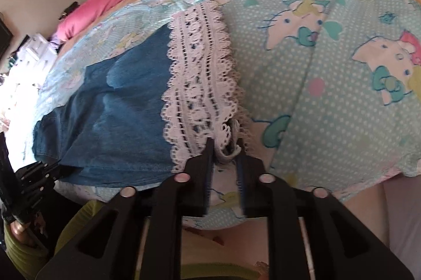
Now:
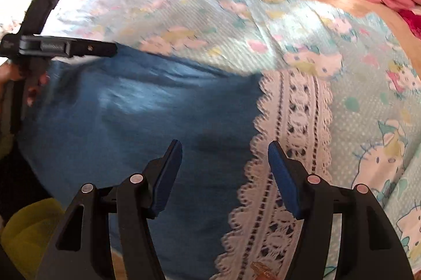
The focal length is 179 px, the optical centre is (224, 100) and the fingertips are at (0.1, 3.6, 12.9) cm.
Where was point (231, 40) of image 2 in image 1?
[160, 22]
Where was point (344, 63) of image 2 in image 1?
out of view
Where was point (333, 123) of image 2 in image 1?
[233, 21]
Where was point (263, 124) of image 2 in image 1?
[174, 52]
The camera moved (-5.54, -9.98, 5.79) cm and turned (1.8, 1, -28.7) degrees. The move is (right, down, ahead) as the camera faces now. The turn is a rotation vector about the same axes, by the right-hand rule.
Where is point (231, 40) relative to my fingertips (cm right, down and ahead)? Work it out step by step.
In image 1: (160, 22)
Lens distortion: too large to triangulate
Estimated depth ≈ 25.4 cm
Right of the camera ≈ 1.0 cm
Down from the camera ≈ -8.8 cm
Offset = (right, down, depth) - fingertips = (1.0, -8.8, 25.4) - (0.1, 3.6, 12.9) = (0.9, -12.4, 12.5) cm
Would closing now pinch that exact spot? no
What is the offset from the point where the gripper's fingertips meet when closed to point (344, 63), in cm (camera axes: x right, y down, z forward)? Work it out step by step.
In image 1: out of view, so can't triangulate
Estimated depth ≈ 21.0 cm
Right of the camera ≈ 17.3 cm
Down from the camera ≈ -5.3 cm
Offset = (right, down, depth) - fingertips = (17.3, -5.3, 21.0) - (0.1, 3.6, 12.9) = (17.2, -8.9, 8.1) cm
Would closing now pinch that exact spot? no
